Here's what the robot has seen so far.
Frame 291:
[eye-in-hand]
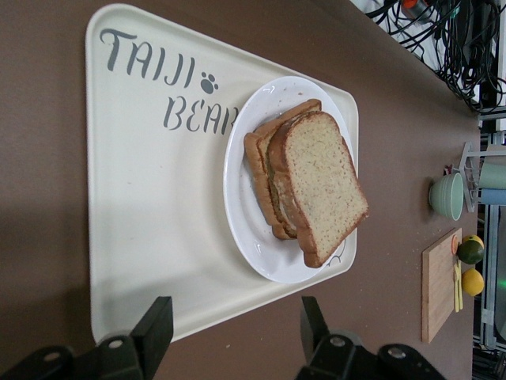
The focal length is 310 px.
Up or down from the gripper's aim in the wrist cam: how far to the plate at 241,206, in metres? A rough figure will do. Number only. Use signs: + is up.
+0.04
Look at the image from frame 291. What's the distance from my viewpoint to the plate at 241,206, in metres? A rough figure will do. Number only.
0.32
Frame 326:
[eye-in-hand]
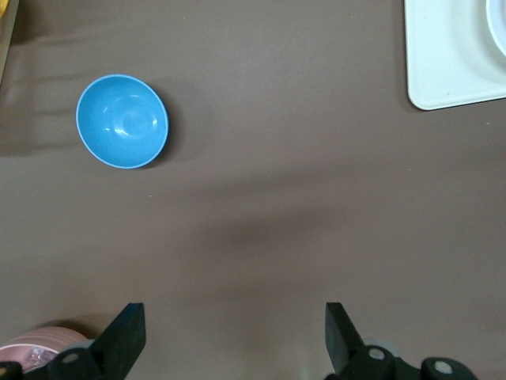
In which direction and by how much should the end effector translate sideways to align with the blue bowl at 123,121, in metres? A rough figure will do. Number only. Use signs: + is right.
-0.20
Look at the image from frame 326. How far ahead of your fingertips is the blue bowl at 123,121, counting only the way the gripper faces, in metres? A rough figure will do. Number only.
0.33
